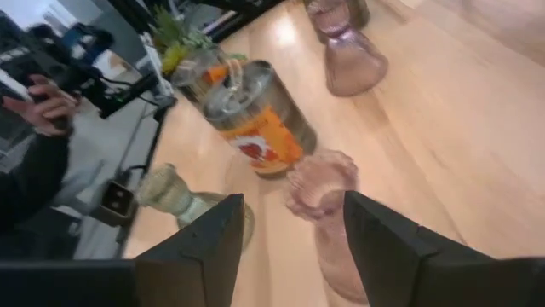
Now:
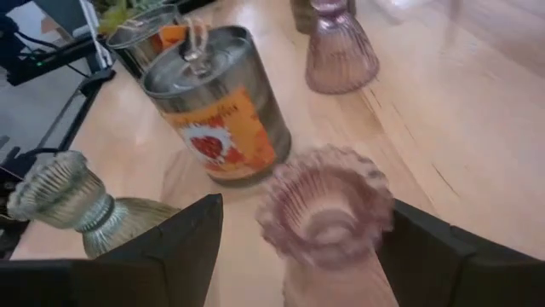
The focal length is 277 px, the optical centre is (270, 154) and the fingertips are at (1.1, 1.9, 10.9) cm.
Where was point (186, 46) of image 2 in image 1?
[228, 79]
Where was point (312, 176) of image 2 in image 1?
[317, 168]
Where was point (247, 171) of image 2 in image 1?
[282, 166]
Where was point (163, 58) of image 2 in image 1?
[214, 91]
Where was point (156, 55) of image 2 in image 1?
[208, 87]
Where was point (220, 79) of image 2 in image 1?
[254, 103]
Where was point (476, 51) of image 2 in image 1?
[476, 42]
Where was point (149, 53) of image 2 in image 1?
[202, 85]
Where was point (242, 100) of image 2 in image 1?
[270, 115]
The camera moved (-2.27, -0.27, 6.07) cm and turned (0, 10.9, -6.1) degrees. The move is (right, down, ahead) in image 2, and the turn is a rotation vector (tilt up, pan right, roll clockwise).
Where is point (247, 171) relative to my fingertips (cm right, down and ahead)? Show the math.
Match in image 1: (282, 166)
Lens distortion: small
Without the rotation = (282, 166) rotated by (0, -10.9, 6.1) degrees = (228, 165)
Shift in x = 228 - 247 = -19 px
Pixels from centre = 228 - 270 = -42 px
Depth = (focal length × move right - pixels from centre × move ahead) / shift = (277 × (-2.27) - (-42) × 6.07) / (-19) = (-628.79 - (-254.94)) / (-19) = -373.85 / (-19) = 19.7 cm
Right of the camera = (x - centre x) × depth / focal length = (247 - 270) × 19.7 / 277 = -1.6 cm
Down from the camera = (y - centre y) × depth / focal length = (171 - 154) × 19.7 / 277 = 1.2 cm
Offset = (right, down, depth) - fingertips = (-1.6, 1.2, 19.7) - (1.1, 1.9, 10.9) = (-2.7, -0.7, 8.8) cm
Would closing now pinch that exact spot? no
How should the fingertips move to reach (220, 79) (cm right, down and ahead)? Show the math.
Match in image 1: (254, 103)
Lens distortion: small
Without the rotation = (254, 103) rotated by (0, -10.9, 6.1) degrees = (206, 97)
Shift in y = 97 - 79 = 18 px
Pixels from centre = 97 - 154 = -57 px
Depth = (focal length × move down - pixels from centre × move ahead) / shift = (277 × (-0.27) - (-57) × 6.07) / 18 = (-74.79 - (-345.99)) / 18 = 271.2 / 18 = 15.1 cm
Right of the camera = (x - centre x) × depth / focal length = (220 - 270) × 15.1 / 277 = -2.7 cm
Down from the camera = (y - centre y) × depth / focal length = (79 - 154) × 15.1 / 277 = -4.1 cm
Offset = (right, down, depth) - fingertips = (-2.7, -4.1, 15.1) - (1.1, 1.9, 10.9) = (-3.8, -6.0, 4.2) cm
Would closing now pinch that exact spot? no
